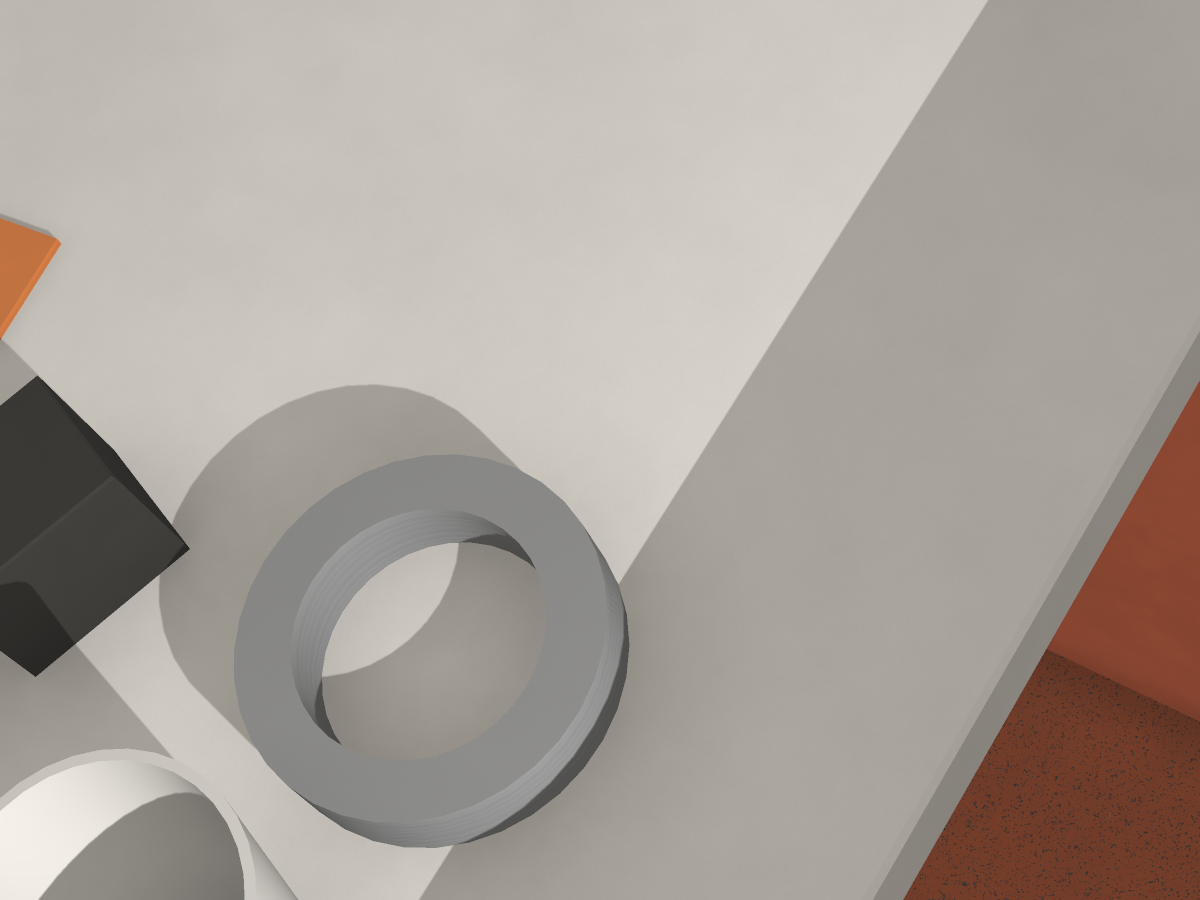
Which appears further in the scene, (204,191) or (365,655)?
(204,191)

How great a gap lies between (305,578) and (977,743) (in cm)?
19.6

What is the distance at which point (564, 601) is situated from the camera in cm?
63.6

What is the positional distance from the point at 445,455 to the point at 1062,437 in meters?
0.177

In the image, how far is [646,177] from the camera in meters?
0.722

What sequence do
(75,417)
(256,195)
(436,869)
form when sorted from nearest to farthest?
(436,869), (75,417), (256,195)

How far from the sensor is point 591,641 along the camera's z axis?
62.9cm

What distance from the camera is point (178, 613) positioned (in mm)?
697

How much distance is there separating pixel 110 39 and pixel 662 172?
220 mm

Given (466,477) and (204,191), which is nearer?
(466,477)

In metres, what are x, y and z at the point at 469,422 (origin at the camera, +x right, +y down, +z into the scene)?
(-0.040, -0.008, 0.699)

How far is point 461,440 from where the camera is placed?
697 mm

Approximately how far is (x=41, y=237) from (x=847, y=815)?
13.60 inches

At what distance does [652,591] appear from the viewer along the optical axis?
657mm

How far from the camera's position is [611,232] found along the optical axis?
0.716 meters

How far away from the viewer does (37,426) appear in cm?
67.6

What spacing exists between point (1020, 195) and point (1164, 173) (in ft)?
0.138

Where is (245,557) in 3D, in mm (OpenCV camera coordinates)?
(-108, 33, 699)

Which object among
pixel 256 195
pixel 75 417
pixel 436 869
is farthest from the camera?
pixel 256 195

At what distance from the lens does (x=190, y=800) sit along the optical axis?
58.5 centimetres

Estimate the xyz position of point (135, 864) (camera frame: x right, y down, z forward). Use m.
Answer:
(-0.125, 0.112, 0.619)

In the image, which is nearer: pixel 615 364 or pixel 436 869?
pixel 436 869

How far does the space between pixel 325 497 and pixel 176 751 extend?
3.43 inches
